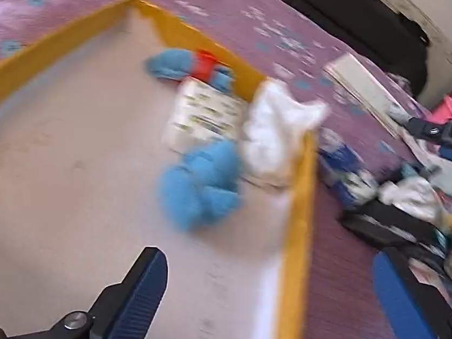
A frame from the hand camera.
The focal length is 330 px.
Operator: What's the grasp width for the light blue fluffy cloth located at 200,186? Measure in centimeters.
Robot: 5.8 cm
Operator: What is the true 3D distance from the shallow yellow-rimmed tray located at 300,232 to the printed tissue pack located at 205,116? Measure in centimeters.
Robot: 11.7 cm
Operator: What depth would a depth sensor at the camera report for the white crumpled cloth located at 278,129? Measure in centimeters.
Robot: 29.6 cm
